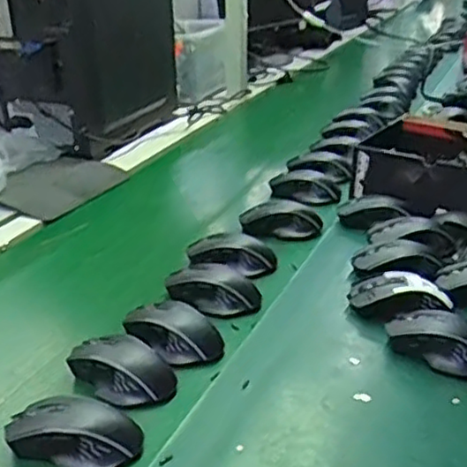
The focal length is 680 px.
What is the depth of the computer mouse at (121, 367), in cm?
67.7
